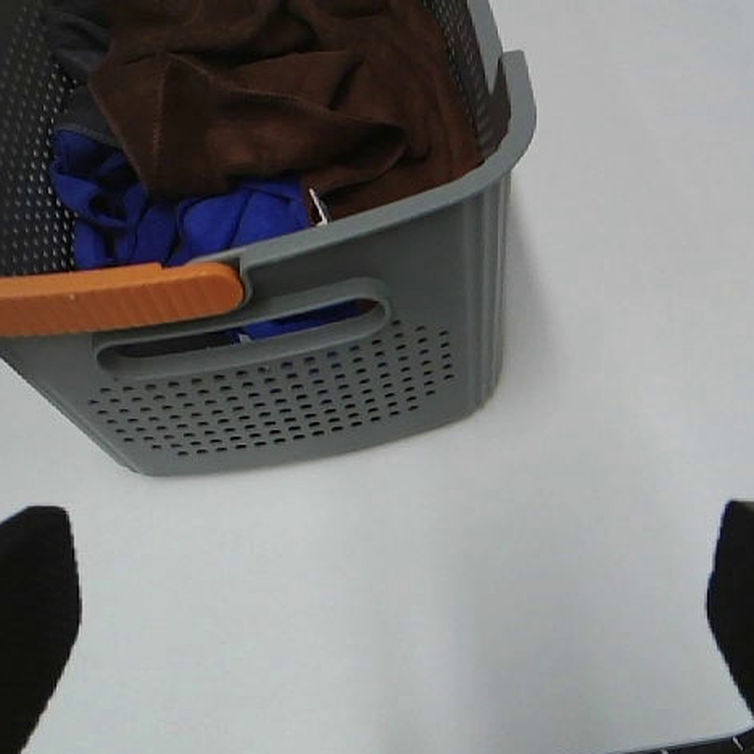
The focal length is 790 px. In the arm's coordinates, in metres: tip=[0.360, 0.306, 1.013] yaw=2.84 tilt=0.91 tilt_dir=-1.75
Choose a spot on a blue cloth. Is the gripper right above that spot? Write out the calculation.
Blue cloth: pixel (187, 224)
Where the gripper would land: (477, 742)
Gap right in the picture ≈ -0.150 m
Gap up in the picture ≈ 0.264 m
Picture right, in the arm's axes = (cos(yaw), sin(yaw)) = (cos(2.84), sin(2.84)) = (-0.955, 0.297)
Picture up, in the arm's axes = (-sin(yaw), cos(yaw)) = (-0.297, -0.955)
Move = gap right * picture right + gap up * picture up = -0.150 * (-0.955, 0.297) + 0.264 * (-0.297, -0.955) = (0.065, -0.297) m
Target = tip + move = (0.360, 0.306) + (0.065, -0.297) = (0.425, 0.009) m
Length of the move = sqrt(0.065^2 + (-0.297)^2) = 0.304 m
Lined up (within 0.02 m)? 0.304 >= 0.02, so no
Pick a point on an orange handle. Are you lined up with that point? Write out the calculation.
Orange handle: pixel (62, 298)
Where the gripper would land: (477, 742)
Gap right in the picture ≈ -0.132 m
Gap up in the picture ≈ 0.127 m
Picture right, in the arm's axes = (cos(yaw), sin(yaw)) = (cos(2.84), sin(2.84)) = (-0.955, 0.297)
Picture up, in the arm's axes = (-sin(yaw), cos(yaw)) = (-0.297, -0.955)
Move = gap right * picture right + gap up * picture up = -0.132 * (-0.955, 0.297) + 0.127 * (-0.297, -0.955) = (0.088, -0.160) m
Target = tip + move = (0.360, 0.306) + (0.088, -0.160) = (0.448, 0.146) m
Length of the move = sqrt(0.088^2 + (-0.160)^2) = 0.183 m
Lined up (within 0.02 m)? 0.183 >= 0.02, so no
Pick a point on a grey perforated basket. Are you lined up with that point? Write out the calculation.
Grey perforated basket: pixel (300, 363)
Where the gripper would land: (477, 742)
Gap right in the picture ≈ -0.066 m
Gap up in the picture ≈ 0.142 m
Picture right, in the arm's axes = (cos(yaw), sin(yaw)) = (cos(2.84), sin(2.84)) = (-0.955, 0.297)
Picture up, in the arm's axes = (-sin(yaw), cos(yaw)) = (-0.297, -0.955)
Move = gap right * picture right + gap up * picture up = -0.066 * (-0.955, 0.297) + 0.142 * (-0.297, -0.955) = (0.021, -0.155) m
Target = tip + move = (0.360, 0.306) + (0.021, -0.155) = (0.381, 0.151) m
Length of the move = sqrt(0.021^2 + (-0.155)^2) = 0.156 m
Lined up (within 0.02 m)? 0.156 >= 0.02, so no
